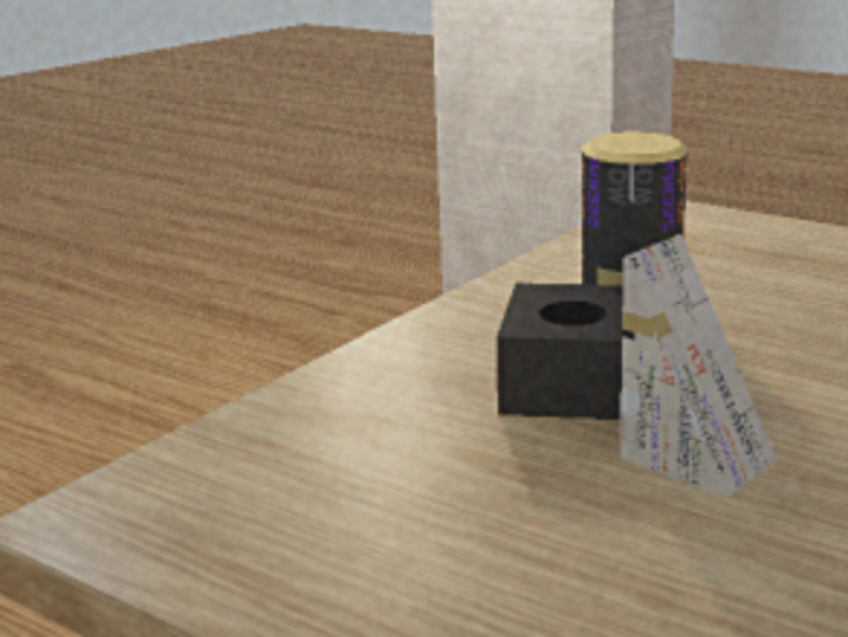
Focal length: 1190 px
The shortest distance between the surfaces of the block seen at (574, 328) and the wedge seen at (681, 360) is 0.7 cm.
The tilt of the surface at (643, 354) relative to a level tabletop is 89 deg.
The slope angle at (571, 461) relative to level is 0 deg.
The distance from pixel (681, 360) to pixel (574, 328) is 8.8 cm.
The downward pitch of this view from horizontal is 22 deg.
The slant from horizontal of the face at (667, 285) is 60 deg.
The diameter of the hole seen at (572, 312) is 3.9 cm.
